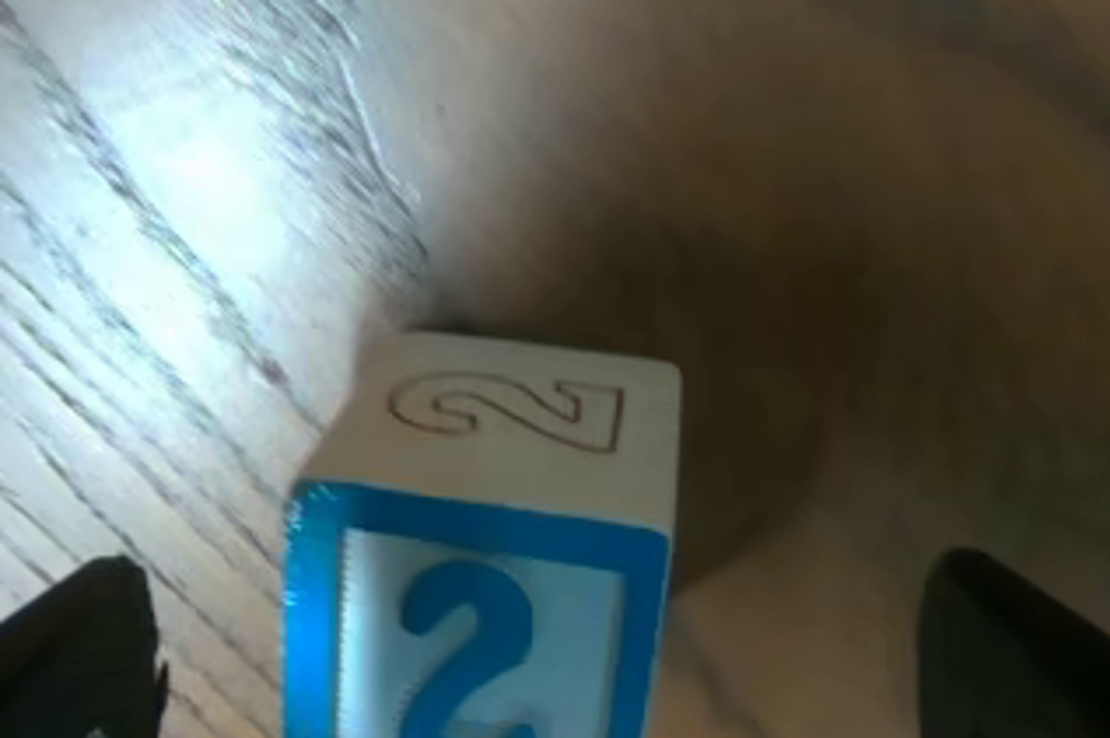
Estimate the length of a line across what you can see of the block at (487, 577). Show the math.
Real span ≈ 2.9 cm
Edge pixels: (287, 551), (662, 601)
Apparent span = √((662 − 287)² + (601 − 551)²) = 378 px
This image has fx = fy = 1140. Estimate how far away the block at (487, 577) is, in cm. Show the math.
Depth = focal length × real span ÷ apparent span = 1140 × 2.9 ÷ 378 = 8.7 cm
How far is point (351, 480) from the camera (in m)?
0.09
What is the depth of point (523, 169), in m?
0.11
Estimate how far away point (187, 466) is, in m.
0.12
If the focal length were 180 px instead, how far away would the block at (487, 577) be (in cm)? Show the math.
Depth = focal length × real span ÷ apparent span = 180 × 2.9 ÷ 378 = 1.4 cm
